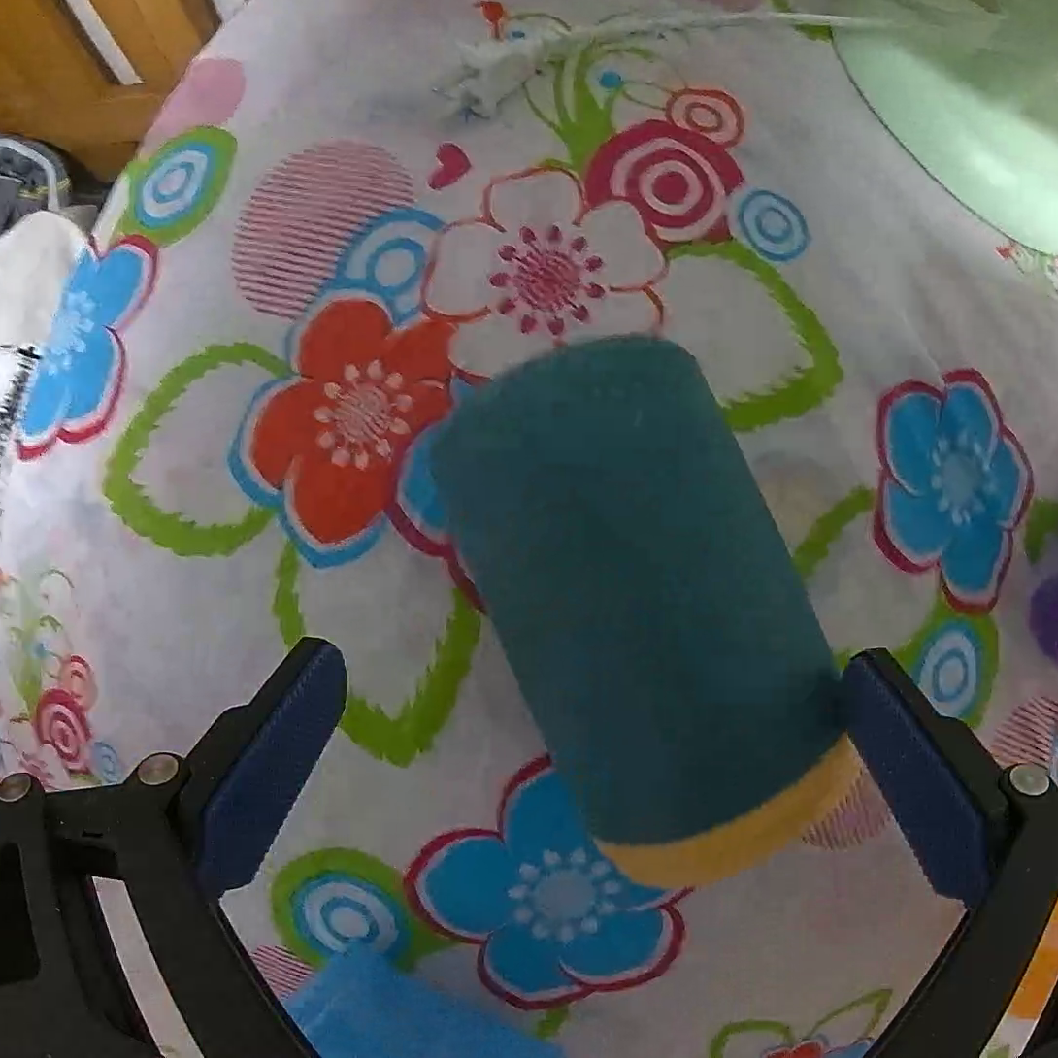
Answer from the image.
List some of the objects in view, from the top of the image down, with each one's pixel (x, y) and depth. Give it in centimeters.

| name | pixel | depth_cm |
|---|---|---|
| white electric cable | [492, 71] | 16.7 |
| teal cylindrical container | [648, 609] | 10.6 |

